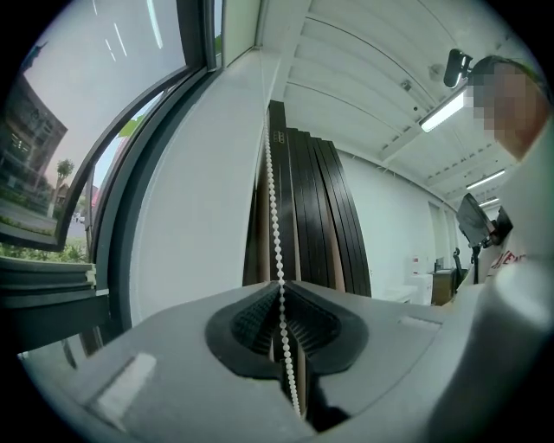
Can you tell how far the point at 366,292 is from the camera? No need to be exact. 43 cm.
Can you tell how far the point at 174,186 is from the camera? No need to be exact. 24 cm.
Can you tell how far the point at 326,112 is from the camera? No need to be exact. 133 cm.
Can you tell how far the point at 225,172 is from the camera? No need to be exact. 27 cm.
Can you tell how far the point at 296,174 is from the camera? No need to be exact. 50 cm.
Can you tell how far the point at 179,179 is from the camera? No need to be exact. 25 cm.
